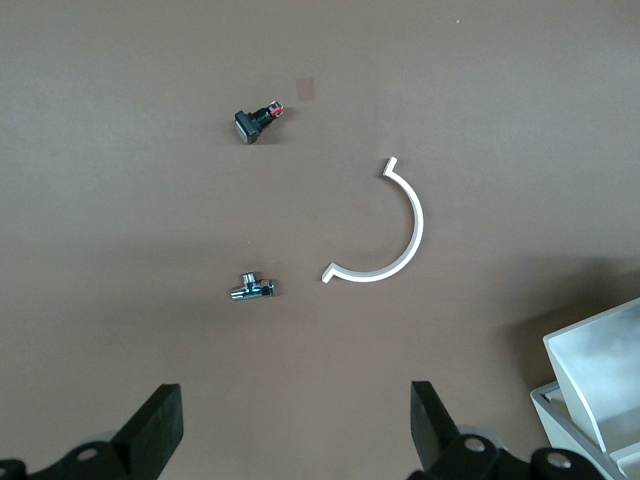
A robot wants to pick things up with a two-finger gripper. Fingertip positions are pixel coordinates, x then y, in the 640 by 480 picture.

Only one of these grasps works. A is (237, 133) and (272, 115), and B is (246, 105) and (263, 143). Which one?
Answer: B

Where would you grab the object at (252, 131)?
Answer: [[249, 106], [265, 138]]

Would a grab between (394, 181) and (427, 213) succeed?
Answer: No

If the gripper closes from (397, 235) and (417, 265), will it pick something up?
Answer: Yes

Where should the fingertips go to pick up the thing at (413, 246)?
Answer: [[398, 244], [418, 256]]

